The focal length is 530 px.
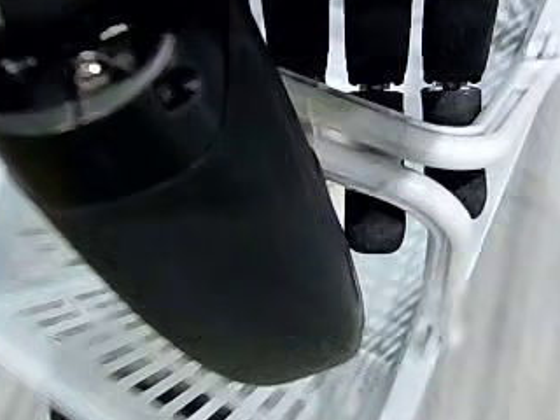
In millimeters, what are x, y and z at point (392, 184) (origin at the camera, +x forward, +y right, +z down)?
(110, 24, -5)

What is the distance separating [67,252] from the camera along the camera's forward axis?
0.32 m

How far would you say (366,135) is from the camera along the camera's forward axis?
0.11m

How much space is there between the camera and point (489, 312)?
59.6 centimetres

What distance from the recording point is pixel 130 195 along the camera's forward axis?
0.195 ft

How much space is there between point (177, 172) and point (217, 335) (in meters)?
0.03

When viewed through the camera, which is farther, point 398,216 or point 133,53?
point 398,216

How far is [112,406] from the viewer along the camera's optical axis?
270mm

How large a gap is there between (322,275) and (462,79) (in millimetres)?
63

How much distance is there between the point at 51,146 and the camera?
55 millimetres

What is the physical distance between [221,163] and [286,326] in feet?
0.10

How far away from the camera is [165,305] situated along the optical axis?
0.242 ft

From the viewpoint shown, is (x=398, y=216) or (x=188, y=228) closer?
(x=188, y=228)

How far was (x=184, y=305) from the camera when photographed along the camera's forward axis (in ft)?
0.24

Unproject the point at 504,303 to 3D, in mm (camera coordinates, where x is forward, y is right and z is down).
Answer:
(597, 259, 108)

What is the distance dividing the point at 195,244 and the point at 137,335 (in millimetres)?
255

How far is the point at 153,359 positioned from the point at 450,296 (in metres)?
0.19

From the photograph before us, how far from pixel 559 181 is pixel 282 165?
0.66 meters

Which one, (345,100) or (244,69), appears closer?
(244,69)

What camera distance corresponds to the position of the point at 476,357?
58.5cm

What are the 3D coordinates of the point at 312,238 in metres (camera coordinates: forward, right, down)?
(0.075, 0.005, 0.004)
